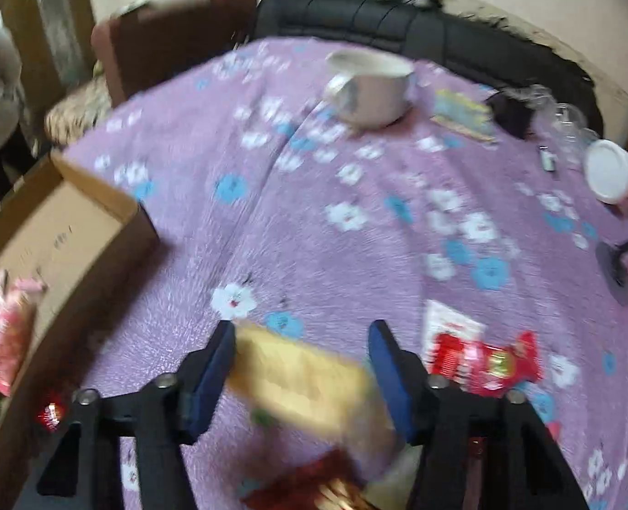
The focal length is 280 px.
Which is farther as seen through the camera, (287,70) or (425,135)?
(287,70)

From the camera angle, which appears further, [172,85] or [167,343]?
[172,85]

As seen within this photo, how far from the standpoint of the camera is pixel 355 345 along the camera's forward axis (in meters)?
0.143

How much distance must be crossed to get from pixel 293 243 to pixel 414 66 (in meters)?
0.417

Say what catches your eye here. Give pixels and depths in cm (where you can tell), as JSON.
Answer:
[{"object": "red packet", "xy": [486, 362], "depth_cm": 11.5}, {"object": "white lidded cup", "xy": [614, 179]}, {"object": "white mug", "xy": [372, 88], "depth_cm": 21.3}, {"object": "tan packet", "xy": [303, 376], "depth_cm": 11.1}, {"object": "small dark stand", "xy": [619, 266]}]

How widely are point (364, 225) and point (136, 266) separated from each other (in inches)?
6.11

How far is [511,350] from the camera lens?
0.400 feet

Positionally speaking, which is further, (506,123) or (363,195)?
(506,123)

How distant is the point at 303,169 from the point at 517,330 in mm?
195

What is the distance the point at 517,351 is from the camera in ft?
0.403

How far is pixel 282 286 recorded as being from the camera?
0.161 metres

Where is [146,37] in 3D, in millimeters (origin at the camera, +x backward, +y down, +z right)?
(-757, -923, -688)

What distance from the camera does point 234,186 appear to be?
0.665 ft

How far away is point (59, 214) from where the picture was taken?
0.188m

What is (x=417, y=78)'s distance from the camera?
0.345 meters

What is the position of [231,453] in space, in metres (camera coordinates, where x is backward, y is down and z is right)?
(-0.108, 0.097, -0.039)

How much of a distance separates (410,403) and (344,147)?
0.215m

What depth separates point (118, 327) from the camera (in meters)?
0.139
